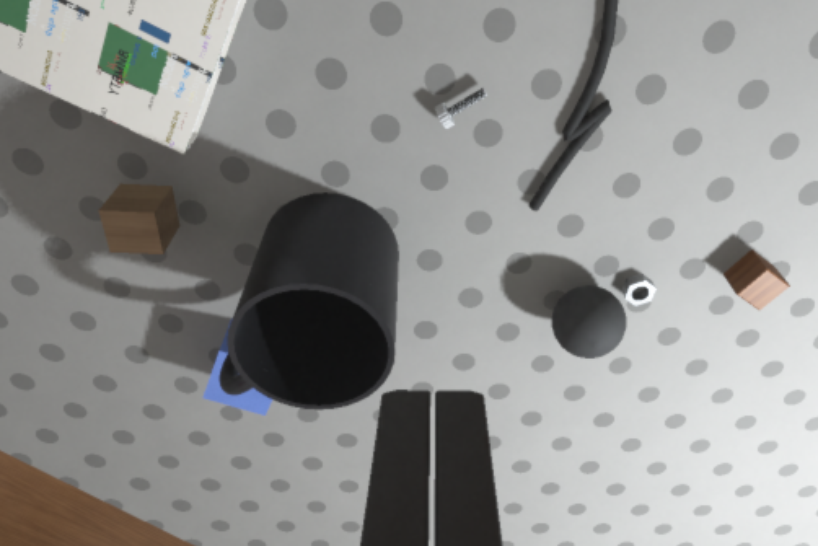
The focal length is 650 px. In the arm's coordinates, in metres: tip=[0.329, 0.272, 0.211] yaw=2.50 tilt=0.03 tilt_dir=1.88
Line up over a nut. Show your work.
Nut: pixel (642, 294)
Going straight down, the gripper lands at: (421, 3)
Gap right in the image ≈ 0.133 m
Gap up in the image ≈ -0.160 m
Image right, in the arm's axes = (cos(yaw), sin(yaw)) = (cos(2.50), sin(2.50)) = (-0.801, 0.598)
Image up, in the arm's axes = (-sin(yaw), cos(yaw)) = (-0.598, -0.801)
Move = gap right × image right + gap up × image up = 0.133 × (-0.801, 0.598) + (-0.160) × (-0.598, -0.801) = (-0.011, 0.208) m
Target = tip + move = (0.329, 0.272) + (-0.011, 0.208) = (0.318, 0.480) m
Length of the move = √((-0.011)² + 0.208²) = 0.208 m
Lined up before the move (within 0.02 m)? 0.208 ≥ 0.02, so no
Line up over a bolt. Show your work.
Bolt: pixel (457, 108)
Going straight down, the gripper lands at: (421, 3)
Gap right in the image ≈ 0.017 m
Gap up in the image ≈ -0.045 m
Image right, in the arm's axes = (cos(yaw), sin(yaw)) = (cos(2.50), sin(2.50)) = (-0.801, 0.598)
Image up, in the arm's axes = (-sin(yaw), cos(yaw)) = (-0.598, -0.801)
Move = gap right × image right + gap up × image up = 0.017 × (-0.801, 0.598) + (-0.045) × (-0.598, -0.801) = (0.013, 0.046) m
Target = tip + move = (0.329, 0.272) + (0.013, 0.046) = (0.342, 0.318) m
Length of the move = √(0.013² + 0.046²) = 0.048 m
Lined up before the move (within 0.02 m)? 0.048 ≥ 0.02, so no
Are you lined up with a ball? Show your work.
Ball: pixel (589, 321)
Going straight down, the gripper lands at: (421, 3)
Gap right in the image ≈ 0.093 m
Gap up in the image ≈ -0.154 m
Image right, in the arm's axes = (cos(yaw), sin(yaw)) = (cos(2.50), sin(2.50)) = (-0.801, 0.598)
Image up, in the arm's axes = (-sin(yaw), cos(yaw)) = (-0.598, -0.801)
Move = gap right × image right + gap up × image up = 0.093 × (-0.801, 0.598) + (-0.154) × (-0.598, -0.801) = (0.018, 0.179) m
Target = tip + move = (0.329, 0.272) + (0.018, 0.179) = (0.347, 0.451) m
Length of the move = √(0.018² + 0.179²) = 0.180 m
Lined up (within 0.02 m)? 0.180 ≥ 0.02, so no
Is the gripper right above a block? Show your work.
Block: pixel (140, 219)
Going straight down, the gripper lands at: (421, 3)
Gap right in the image ≈ -0.139 m
Gap up in the image ≈ -0.094 m
Image right, in the arm's axes = (cos(yaw), sin(yaw)) = (cos(2.50), sin(2.50)) = (-0.801, 0.598)
Image up, in the arm's axes = (-sin(yaw), cos(yaw)) = (-0.598, -0.801)
Move = gap right × image right + gap up × image up = -0.139 × (-0.801, 0.598) + (-0.094) × (-0.598, -0.801) = (0.168, -0.008) m
Target = tip + move = (0.329, 0.272) + (0.168, -0.008) = (0.497, 0.264) m
Length of the move = √(0.168² + (-0.008)²) = 0.168 m
Lined up (within 0.02 m)? 0.168 ≥ 0.02, so no
